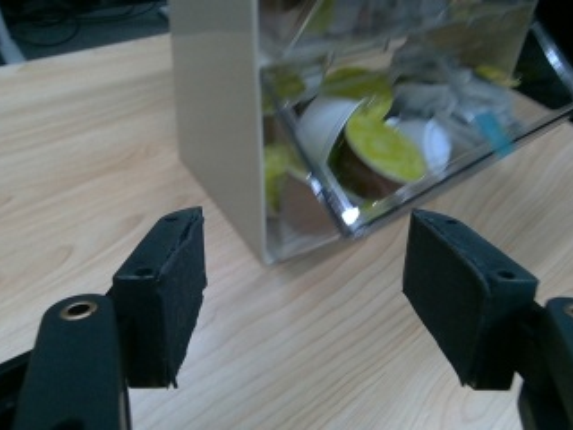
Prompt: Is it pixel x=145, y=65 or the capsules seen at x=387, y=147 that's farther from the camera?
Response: My answer is pixel x=145, y=65.

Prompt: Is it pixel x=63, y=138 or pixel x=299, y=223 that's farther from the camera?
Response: My answer is pixel x=63, y=138.

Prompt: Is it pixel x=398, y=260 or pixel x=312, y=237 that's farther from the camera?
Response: My answer is pixel x=398, y=260.

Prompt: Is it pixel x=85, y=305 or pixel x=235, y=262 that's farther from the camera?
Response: My answer is pixel x=235, y=262.

